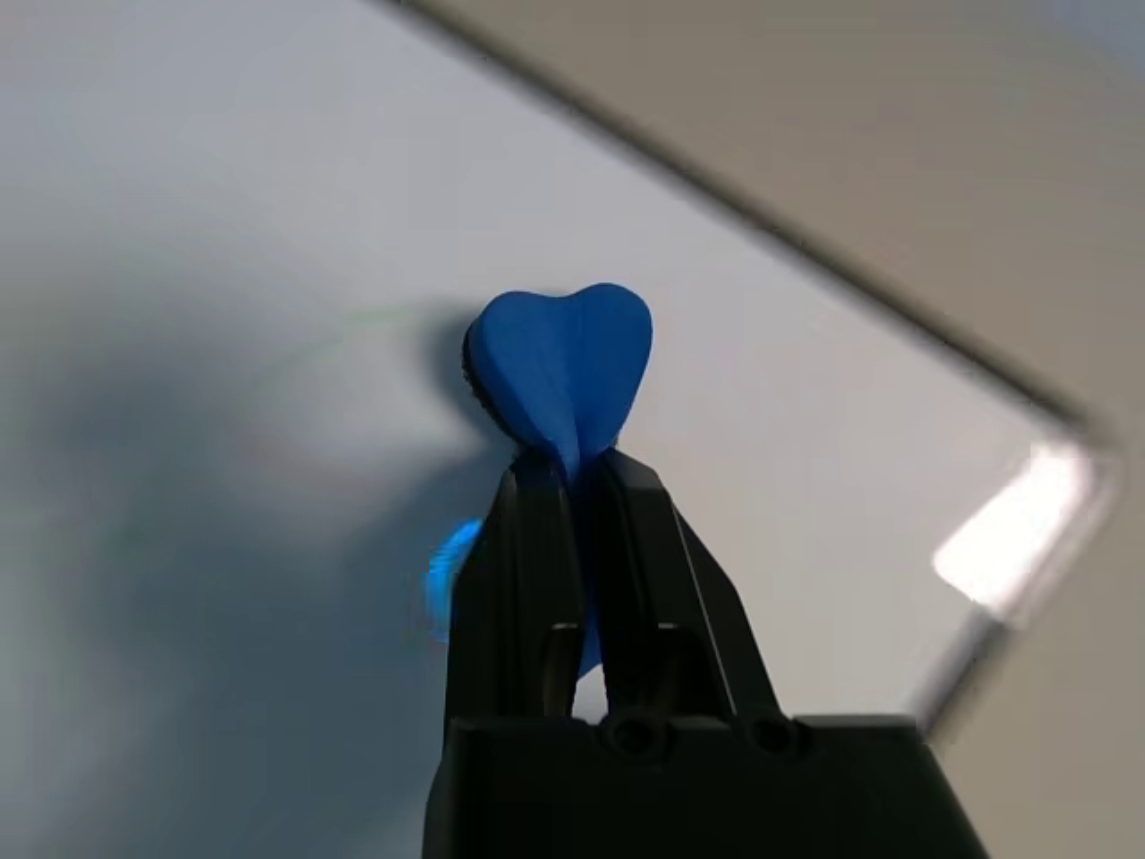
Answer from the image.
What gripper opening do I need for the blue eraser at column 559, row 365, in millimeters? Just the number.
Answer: 37
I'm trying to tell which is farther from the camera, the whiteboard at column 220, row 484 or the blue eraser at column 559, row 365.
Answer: whiteboard
